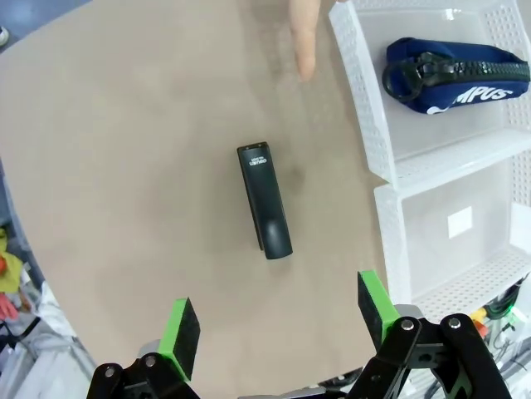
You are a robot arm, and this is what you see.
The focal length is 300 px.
(1) To push the black stapler at (x=255, y=158) toward the whole pouch at (x=434, y=76), should I put my hand on the right or left side of the black stapler at (x=255, y=158), as seen from the camera?
Solution: left
(2) A tray lid slides in from the camera's right side. Which is hidden first: the whole pouch at (x=434, y=76) or the black stapler at (x=255, y=158)?
Solution: the whole pouch
